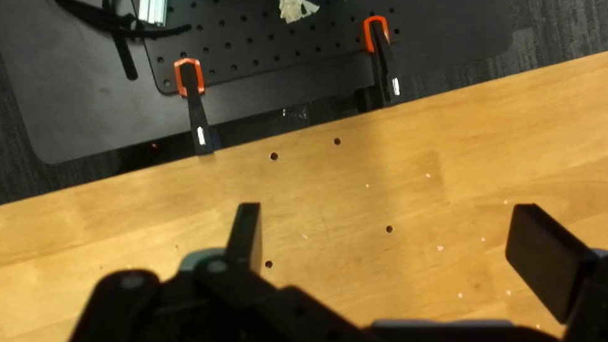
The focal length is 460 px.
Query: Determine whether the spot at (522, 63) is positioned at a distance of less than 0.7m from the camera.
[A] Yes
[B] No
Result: B
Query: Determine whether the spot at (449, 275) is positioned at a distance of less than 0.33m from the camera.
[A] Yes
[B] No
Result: B
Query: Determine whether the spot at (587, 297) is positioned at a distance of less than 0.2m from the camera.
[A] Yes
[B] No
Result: A
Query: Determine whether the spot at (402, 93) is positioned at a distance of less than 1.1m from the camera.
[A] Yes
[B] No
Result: A
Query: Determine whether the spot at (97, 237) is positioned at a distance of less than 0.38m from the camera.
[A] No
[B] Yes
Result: A
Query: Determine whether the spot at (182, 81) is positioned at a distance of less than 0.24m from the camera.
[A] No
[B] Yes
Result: A
